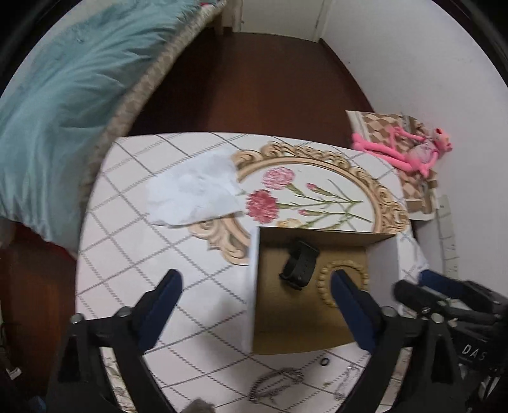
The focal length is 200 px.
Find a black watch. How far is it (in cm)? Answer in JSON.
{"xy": [300, 262], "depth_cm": 19.3}
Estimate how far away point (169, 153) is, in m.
0.27
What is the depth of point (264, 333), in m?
0.20
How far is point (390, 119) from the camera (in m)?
0.65
